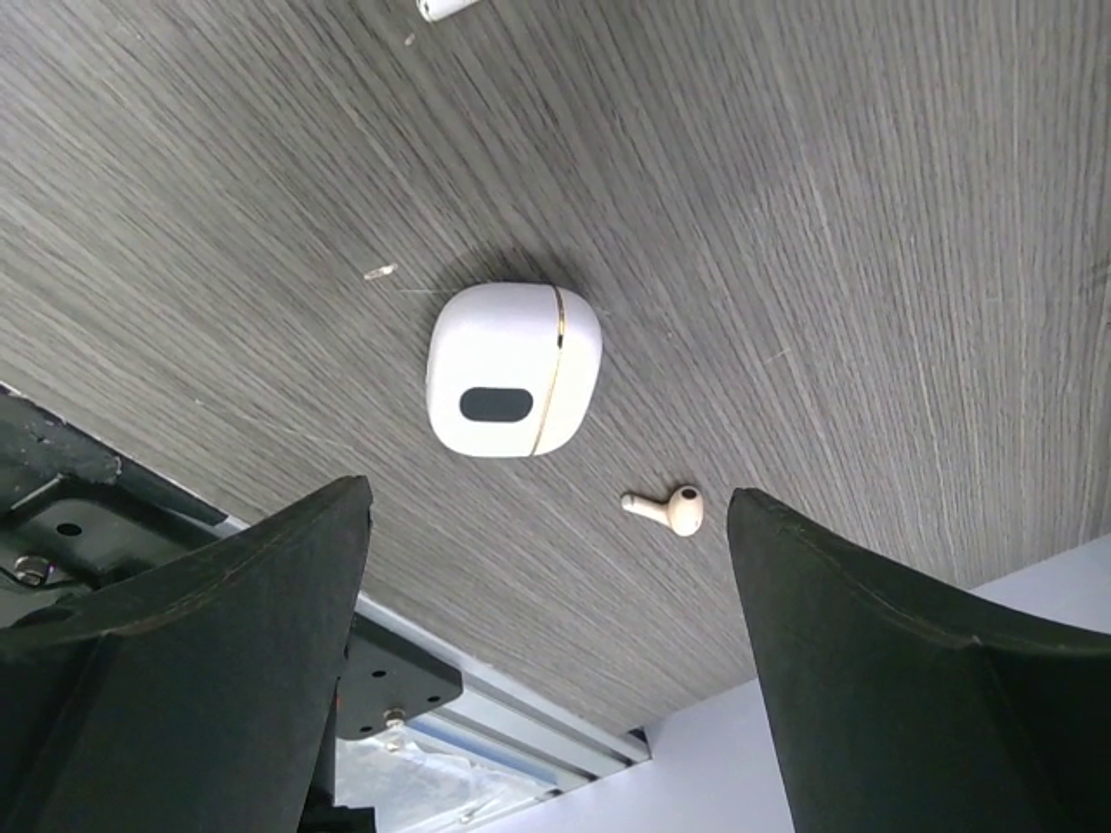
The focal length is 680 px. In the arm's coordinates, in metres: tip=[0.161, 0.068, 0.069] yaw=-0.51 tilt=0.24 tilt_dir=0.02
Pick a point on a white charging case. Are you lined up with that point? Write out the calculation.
White charging case: pixel (514, 354)
Where the gripper would land: (519, 396)
Offset right in the image ≈ 0.000 m
Offset up in the image ≈ 0.013 m
Image right, in the arm's axes = (cos(yaw), sin(yaw)) = (cos(-0.51), sin(-0.51)) = (0.873, -0.488)
Image up, in the arm's axes = (-sin(yaw), cos(yaw)) = (0.488, 0.873)
Move = offset right × image right + offset up × image up = 0.000 × (0.873, -0.488) + 0.013 × (0.488, 0.873) = (0.006, 0.011) m
New position = tip + move = (0.161, 0.068) + (0.006, 0.011) = (0.167, 0.079) m
Length of the move = √(0.006² + 0.011²) = 0.013 m
Lined up (within 0.02 m)? 0.013 < 0.02, so yes
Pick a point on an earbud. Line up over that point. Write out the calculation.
Earbud: pixel (681, 512)
Where the gripper would land: (519, 396)
Offset right in the image ≈ 0.061 m
Offset up in the image ≈ -0.082 m
Image right, in the arm's axes = (cos(yaw), sin(yaw)) = (cos(-0.51), sin(-0.51)) = (0.873, -0.488)
Image up, in the arm's axes = (-sin(yaw), cos(yaw)) = (0.488, 0.873)
Move = offset right × image right + offset up × image up = 0.061 × (0.873, -0.488) + (-0.082) × (0.488, 0.873) = (0.013, -0.101) m
New position = tip + move = (0.161, 0.068) + (0.013, -0.101) = (0.174, -0.033) m
Length of the move = √(0.013² + (-0.101)²) = 0.102 m
Lined up before moving (within 0.02 m)? 0.102 ≥ 0.02, so no
